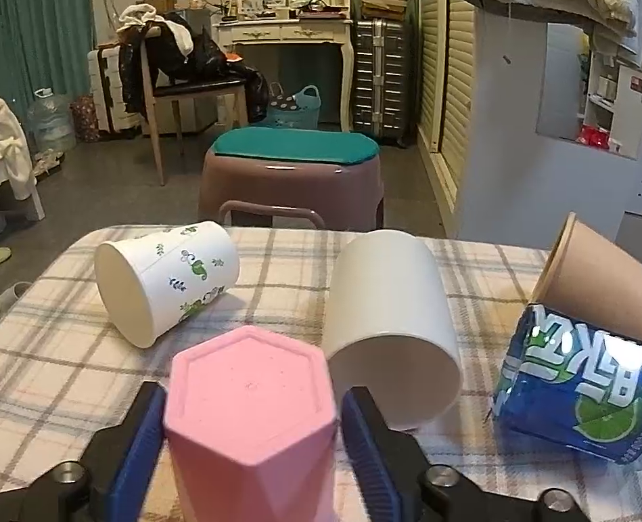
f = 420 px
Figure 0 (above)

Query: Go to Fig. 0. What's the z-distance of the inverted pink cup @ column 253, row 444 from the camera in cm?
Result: Approx. 9.9 cm
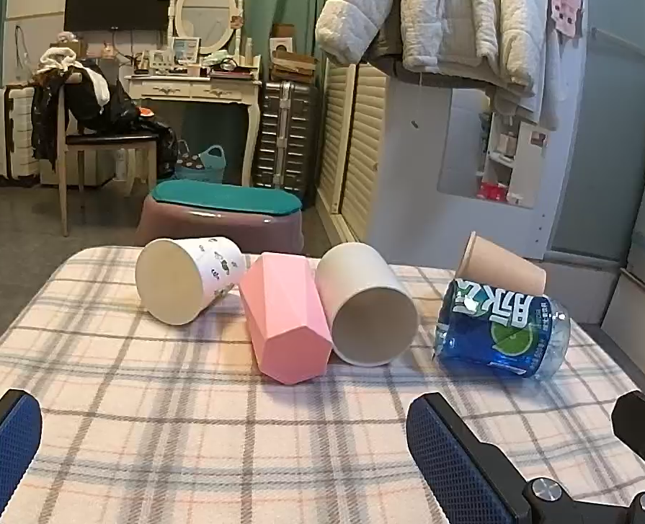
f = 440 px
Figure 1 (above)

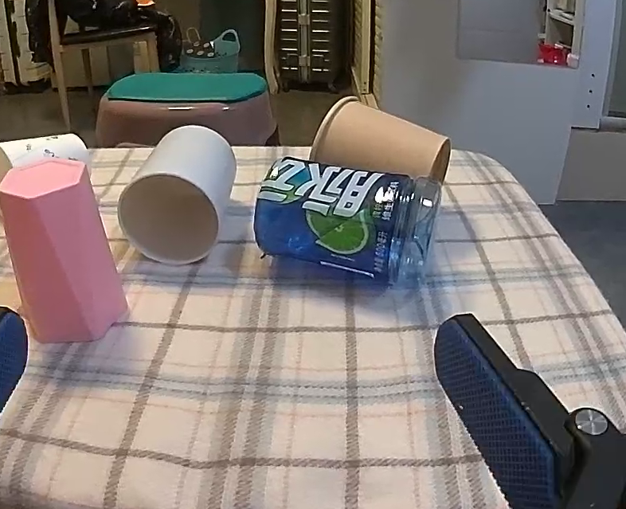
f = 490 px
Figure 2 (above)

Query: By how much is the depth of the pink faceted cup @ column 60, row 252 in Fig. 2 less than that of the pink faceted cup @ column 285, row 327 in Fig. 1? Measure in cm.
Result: 5.6 cm
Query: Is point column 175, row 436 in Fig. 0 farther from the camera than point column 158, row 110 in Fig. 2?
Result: No
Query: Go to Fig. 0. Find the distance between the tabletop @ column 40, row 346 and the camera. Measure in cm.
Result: Approx. 23.9 cm
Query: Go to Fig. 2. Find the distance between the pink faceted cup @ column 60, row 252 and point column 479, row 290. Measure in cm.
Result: Approx. 25.3 cm
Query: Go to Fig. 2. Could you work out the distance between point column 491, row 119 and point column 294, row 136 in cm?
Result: Approx. 83.7 cm
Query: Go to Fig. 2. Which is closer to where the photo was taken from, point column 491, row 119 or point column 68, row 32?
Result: Point column 491, row 119
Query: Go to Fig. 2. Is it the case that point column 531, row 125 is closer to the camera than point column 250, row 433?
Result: No
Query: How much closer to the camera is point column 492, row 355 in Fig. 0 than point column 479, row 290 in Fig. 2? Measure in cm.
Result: 5.9 cm
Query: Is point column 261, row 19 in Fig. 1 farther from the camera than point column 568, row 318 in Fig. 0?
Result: Yes
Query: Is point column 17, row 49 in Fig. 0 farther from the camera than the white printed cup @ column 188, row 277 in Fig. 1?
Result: Yes
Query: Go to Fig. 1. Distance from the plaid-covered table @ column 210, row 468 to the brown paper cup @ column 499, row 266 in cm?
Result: Approx. 30.6 cm
